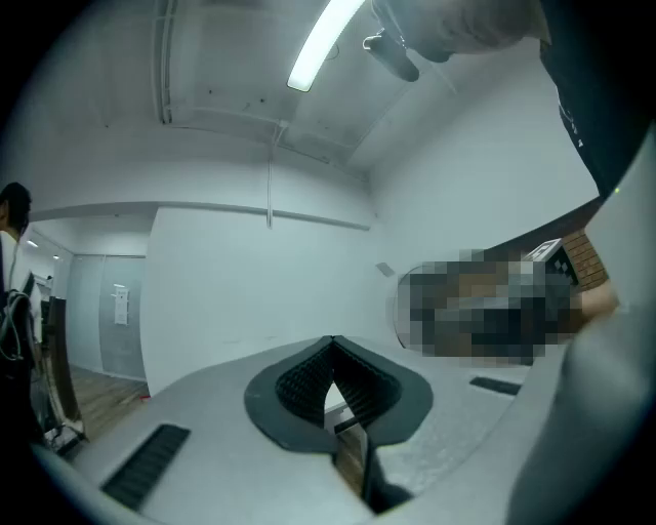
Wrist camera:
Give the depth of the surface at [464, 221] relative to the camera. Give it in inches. 46in.
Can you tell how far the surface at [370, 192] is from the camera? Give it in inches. 89in.
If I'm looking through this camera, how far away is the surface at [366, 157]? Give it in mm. 2120mm.
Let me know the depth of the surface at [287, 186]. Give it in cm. 157cm.
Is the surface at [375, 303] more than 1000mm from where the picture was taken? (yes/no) Yes.
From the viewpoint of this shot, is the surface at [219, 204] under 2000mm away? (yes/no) Yes.
